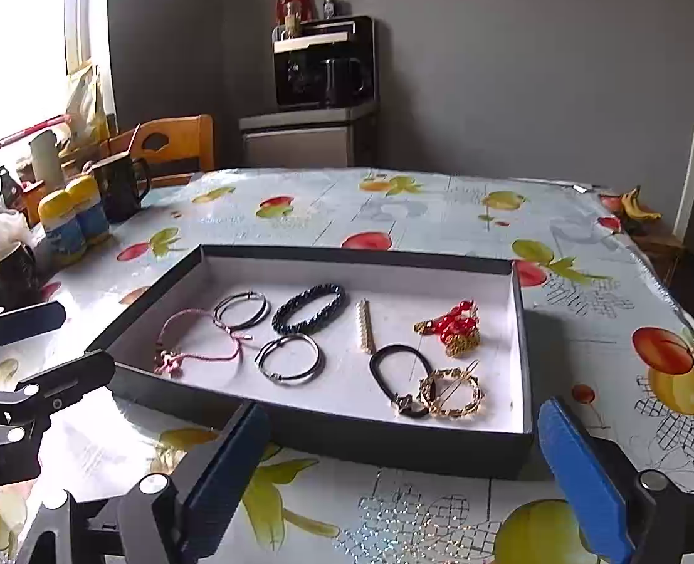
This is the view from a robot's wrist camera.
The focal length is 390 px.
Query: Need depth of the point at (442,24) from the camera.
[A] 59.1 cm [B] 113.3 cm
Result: B
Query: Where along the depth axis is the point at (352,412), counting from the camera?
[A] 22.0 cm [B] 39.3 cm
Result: A
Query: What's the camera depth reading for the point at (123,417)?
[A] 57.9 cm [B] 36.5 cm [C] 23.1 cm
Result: C
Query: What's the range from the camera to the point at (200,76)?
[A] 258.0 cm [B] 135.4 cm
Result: B
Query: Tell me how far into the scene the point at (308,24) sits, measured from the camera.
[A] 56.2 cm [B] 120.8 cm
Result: B
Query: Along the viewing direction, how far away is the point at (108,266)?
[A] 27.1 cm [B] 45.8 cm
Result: B
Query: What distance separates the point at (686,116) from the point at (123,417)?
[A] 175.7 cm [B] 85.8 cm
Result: A
